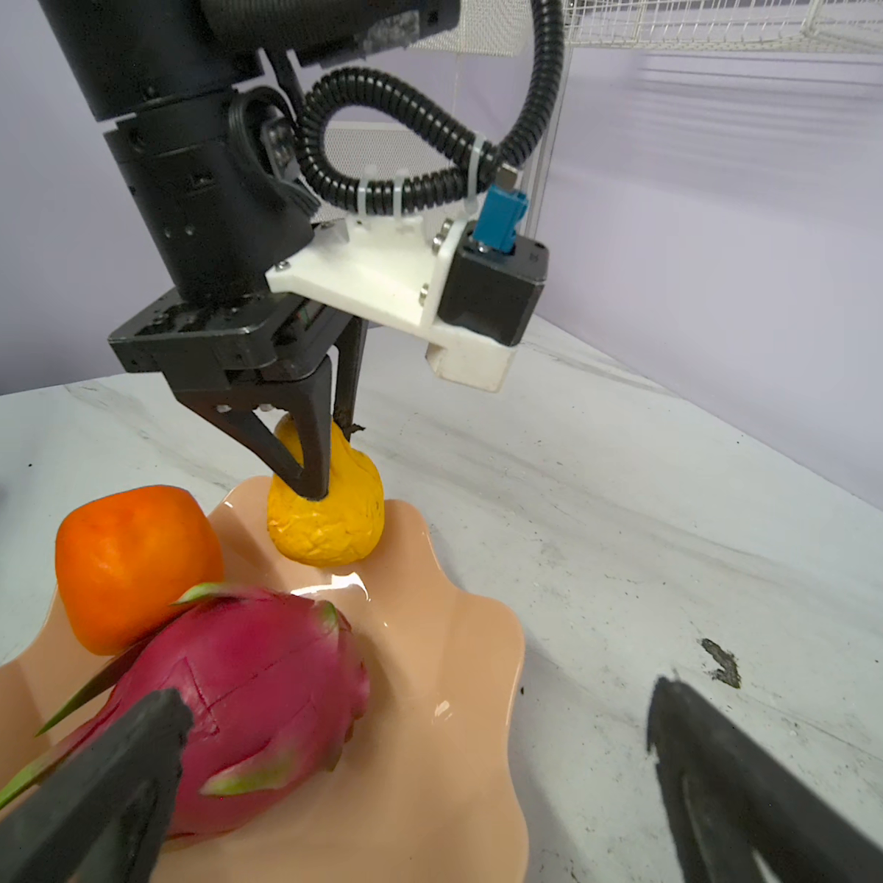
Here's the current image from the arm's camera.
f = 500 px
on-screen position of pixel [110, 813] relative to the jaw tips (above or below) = Below.
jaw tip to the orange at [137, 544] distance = 185 mm.
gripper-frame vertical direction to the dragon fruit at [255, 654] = Down.
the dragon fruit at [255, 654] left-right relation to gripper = Left.
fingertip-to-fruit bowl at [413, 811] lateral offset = 3 mm to the right.
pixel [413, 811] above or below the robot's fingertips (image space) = Below.
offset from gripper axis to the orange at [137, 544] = 124 mm to the left and 62 mm down.
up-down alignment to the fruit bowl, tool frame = 157 mm down.
